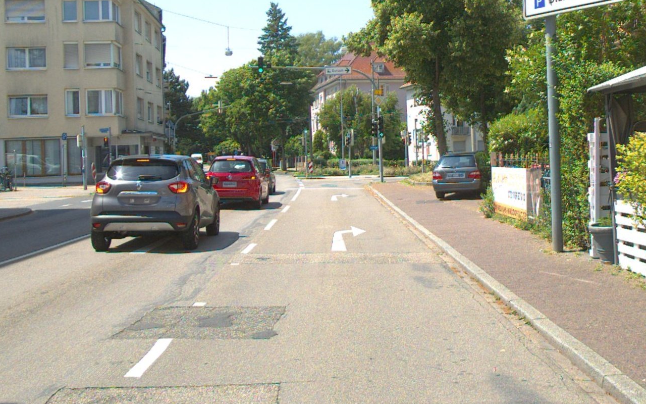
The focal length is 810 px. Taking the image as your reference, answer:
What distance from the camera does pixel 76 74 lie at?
5457cm

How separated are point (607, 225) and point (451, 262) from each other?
2586mm

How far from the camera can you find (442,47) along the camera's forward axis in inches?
1441

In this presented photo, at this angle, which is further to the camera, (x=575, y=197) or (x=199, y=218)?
(x=199, y=218)

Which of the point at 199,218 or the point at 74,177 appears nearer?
the point at 199,218

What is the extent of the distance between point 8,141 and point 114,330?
50792mm

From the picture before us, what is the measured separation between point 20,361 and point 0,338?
2.91 feet

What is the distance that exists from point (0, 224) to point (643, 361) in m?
19.9

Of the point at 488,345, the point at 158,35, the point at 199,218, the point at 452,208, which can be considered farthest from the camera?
the point at 158,35

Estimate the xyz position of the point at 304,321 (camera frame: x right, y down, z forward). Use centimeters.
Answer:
(-18, 109, 792)

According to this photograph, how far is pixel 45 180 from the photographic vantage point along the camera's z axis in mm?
54916

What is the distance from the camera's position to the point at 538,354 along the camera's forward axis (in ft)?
21.0

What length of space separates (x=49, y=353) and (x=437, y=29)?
31.2 meters

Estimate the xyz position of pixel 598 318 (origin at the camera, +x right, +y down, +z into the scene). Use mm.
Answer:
(2561, 1037, 7480)

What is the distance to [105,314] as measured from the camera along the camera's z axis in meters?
8.57

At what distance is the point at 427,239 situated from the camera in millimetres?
15753

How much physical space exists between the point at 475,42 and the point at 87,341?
98.9 ft

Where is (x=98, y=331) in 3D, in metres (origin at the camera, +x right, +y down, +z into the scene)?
(-2.03, 1.11, 7.65)

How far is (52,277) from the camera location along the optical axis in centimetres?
1126

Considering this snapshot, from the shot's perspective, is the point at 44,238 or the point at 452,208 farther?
the point at 452,208

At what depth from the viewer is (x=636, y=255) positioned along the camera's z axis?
9.56m

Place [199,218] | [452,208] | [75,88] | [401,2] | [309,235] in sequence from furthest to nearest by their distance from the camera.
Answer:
[75,88], [401,2], [452,208], [309,235], [199,218]

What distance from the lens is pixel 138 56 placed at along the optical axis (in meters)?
59.1
